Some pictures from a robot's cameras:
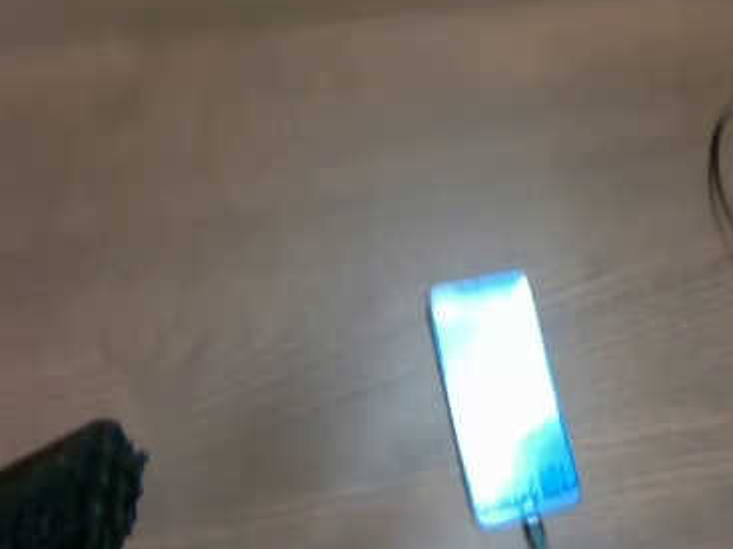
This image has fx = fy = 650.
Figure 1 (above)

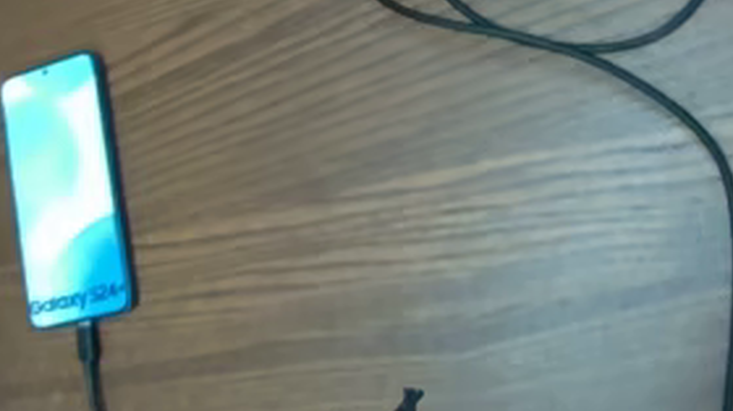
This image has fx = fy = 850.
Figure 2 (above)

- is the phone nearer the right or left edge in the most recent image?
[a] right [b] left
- [b]
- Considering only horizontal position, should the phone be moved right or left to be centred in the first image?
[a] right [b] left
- [b]
